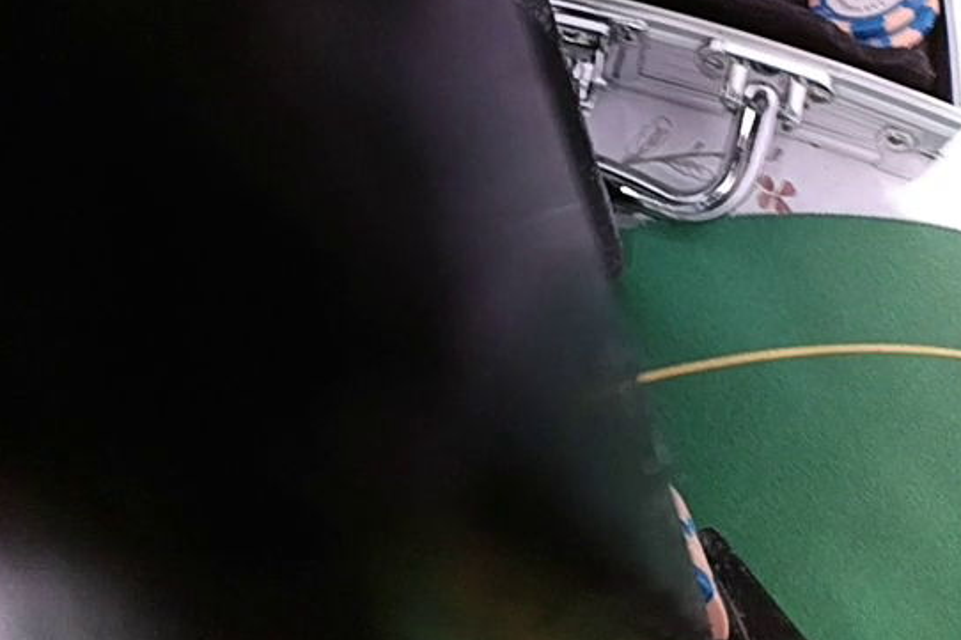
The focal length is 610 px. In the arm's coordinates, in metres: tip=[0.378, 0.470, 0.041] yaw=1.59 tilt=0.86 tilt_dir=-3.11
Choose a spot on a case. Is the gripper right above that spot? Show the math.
Case: at (699, 54)
Spot straight below the gripper: (562, 542)
Gap right in the image ≈ 0.036 m
Gap up in the image ≈ 0.108 m
Image right, in the arm's axes = (cos(yaw), sin(yaw)) = (cos(1.59), sin(1.59)) = (-0.019, 1.000)
Image up, in the arm's axes = (-sin(yaw), cos(yaw)) = (-1.000, -0.019)
Move = gap right · image right + gap up · image up = 0.036 · (-0.019, 1.000) + 0.108 · (-1.000, -0.019) = (-0.109, 0.034) m
Target = tip + move = (0.378, 0.470) + (-0.109, 0.034) = (0.269, 0.504) m
Length of the move = √((-0.109)² + 0.034²) = 0.114 m
Lined up (within 0.02 m)? 0.114 ≥ 0.02, so no
